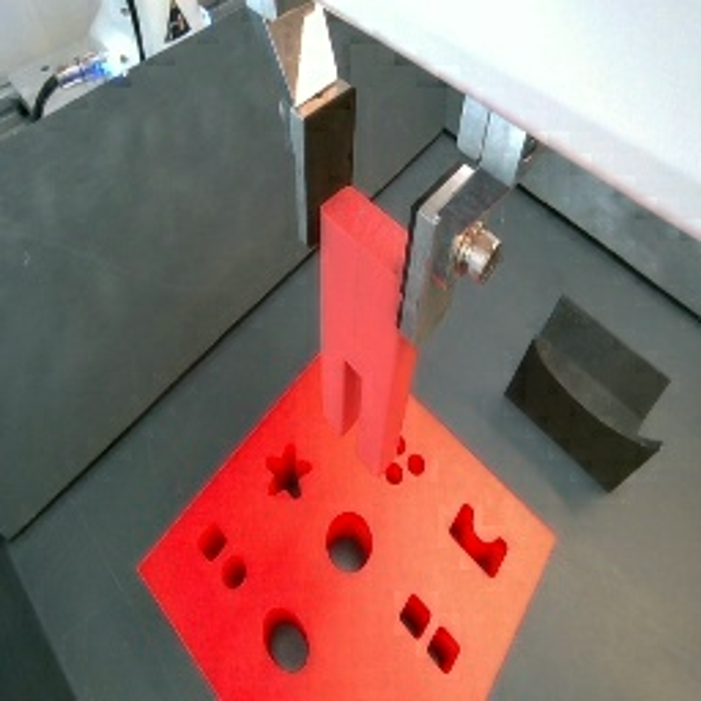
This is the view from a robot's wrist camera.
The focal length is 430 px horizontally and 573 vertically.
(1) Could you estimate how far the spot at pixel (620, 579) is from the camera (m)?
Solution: The depth is 0.373 metres.
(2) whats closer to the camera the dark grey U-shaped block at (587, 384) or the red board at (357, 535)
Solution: The red board is closest.
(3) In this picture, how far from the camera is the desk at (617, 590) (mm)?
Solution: Maybe 368 millimetres.
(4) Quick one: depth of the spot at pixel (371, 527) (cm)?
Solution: Close to 33.3 centimetres.
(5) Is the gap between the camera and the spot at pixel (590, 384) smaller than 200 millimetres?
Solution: nope
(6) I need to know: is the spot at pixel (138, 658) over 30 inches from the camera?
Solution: nope
